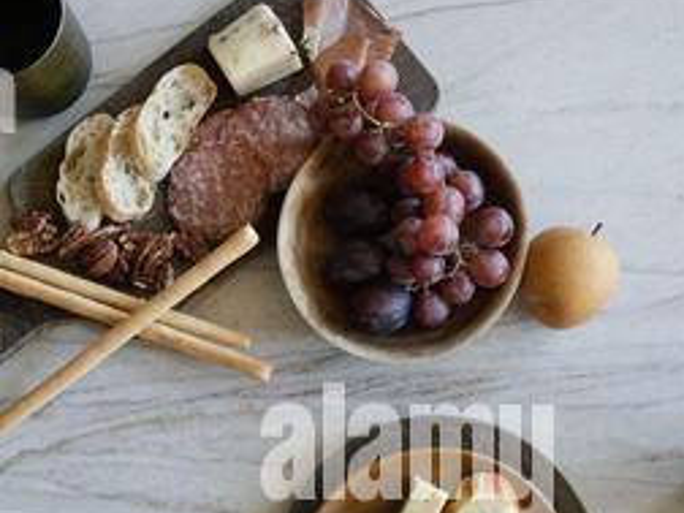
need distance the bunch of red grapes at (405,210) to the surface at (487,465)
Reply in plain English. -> Between the bunch of red grapes at (405,210) and the surface at (487,465), the distance is 0.18 metres.
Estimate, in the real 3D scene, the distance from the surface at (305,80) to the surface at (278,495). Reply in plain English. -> The distance of the surface at (305,80) from the surface at (278,495) is about 0.28 metres.
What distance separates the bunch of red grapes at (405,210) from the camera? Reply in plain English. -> The estimated depth of the bunch of red grapes at (405,210) from the camera is 1.31 metres.
